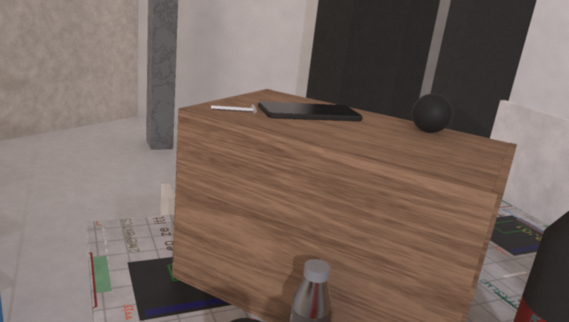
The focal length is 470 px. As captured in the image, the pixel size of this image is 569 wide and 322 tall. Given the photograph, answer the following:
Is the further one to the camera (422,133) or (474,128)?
(474,128)

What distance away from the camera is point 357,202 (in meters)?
0.546

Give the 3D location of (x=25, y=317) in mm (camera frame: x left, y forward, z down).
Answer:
(938, 1684, 567)

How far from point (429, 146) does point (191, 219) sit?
1.151 ft

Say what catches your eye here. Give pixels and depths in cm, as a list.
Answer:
- phone (308, 111): 68.5 cm
- hex key (235, 109): 66.7 cm
- bottle (312, 294): 54.1 cm

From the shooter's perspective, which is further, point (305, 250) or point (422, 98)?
point (422, 98)

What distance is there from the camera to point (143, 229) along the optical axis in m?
0.864

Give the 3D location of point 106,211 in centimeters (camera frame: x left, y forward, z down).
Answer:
(95.8, 250.3, 27.2)

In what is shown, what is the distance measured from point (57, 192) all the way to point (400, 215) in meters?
2.558

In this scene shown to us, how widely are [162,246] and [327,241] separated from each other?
0.360 m

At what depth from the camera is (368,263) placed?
559 millimetres

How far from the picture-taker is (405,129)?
0.681m

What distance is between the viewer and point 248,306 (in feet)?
2.202

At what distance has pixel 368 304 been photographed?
0.574m

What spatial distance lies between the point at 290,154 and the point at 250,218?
115 millimetres

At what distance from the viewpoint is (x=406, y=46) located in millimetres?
2313

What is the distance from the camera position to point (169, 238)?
843 millimetres

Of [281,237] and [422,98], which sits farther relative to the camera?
[422,98]
